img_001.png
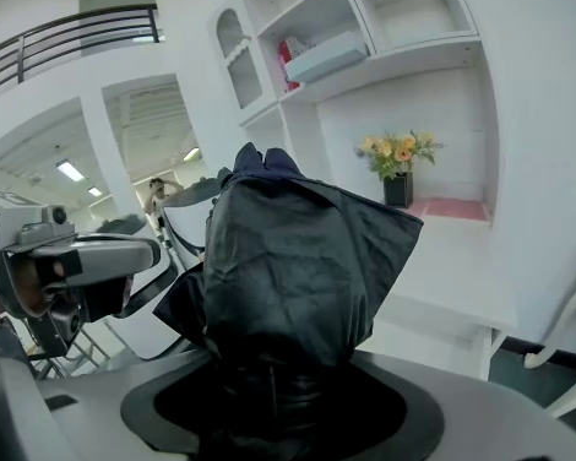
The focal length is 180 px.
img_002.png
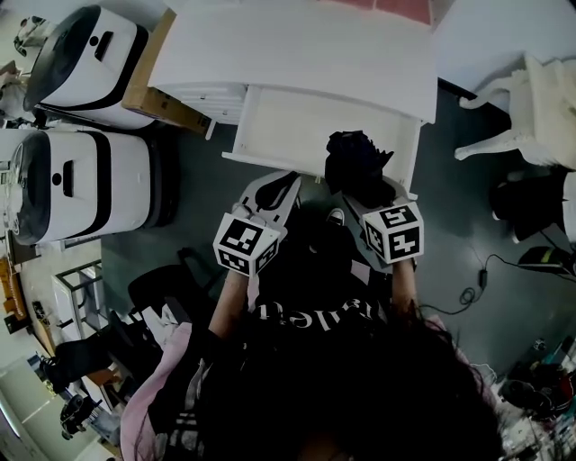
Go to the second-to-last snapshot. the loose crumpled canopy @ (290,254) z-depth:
89 millimeters
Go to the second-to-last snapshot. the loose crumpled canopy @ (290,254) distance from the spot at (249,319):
37 millimeters
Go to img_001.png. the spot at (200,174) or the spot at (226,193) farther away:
The spot at (200,174)
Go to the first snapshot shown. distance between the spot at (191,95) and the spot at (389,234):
2078 millimeters
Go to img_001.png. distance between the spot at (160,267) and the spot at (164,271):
40 millimeters
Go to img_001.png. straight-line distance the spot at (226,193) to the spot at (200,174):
6106 millimeters
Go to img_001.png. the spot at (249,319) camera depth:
80 millimeters
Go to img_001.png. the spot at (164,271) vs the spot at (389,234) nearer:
The spot at (389,234)
